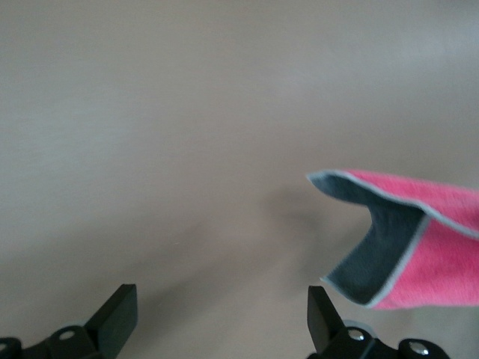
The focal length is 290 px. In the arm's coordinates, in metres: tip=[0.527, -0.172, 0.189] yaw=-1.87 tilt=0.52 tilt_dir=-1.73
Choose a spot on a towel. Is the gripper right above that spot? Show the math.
Towel: at (420, 251)
Spot straight below the gripper: (148, 235)
Gap right in the image ≈ 0.246 m
Gap up in the image ≈ -0.018 m
Image right, in the arm's axes = (cos(yaw), sin(yaw)) = (cos(-1.87), sin(-1.87)) = (-0.295, -0.956)
Image up, in the arm's axes = (-sin(yaw), cos(yaw)) = (0.956, -0.295)
Move = gap right × image right + gap up × image up = 0.246 × (-0.295, -0.956) + (-0.018) × (0.956, -0.295) = (-0.090, -0.230) m
Target = tip + move = (0.527, -0.172) + (-0.090, -0.230) = (0.437, -0.402) m
Distance to move = √((-0.090)² + (-0.230)²) = 0.247 m
Lined up (within 0.02 m)? 0.247 ≥ 0.02, so no
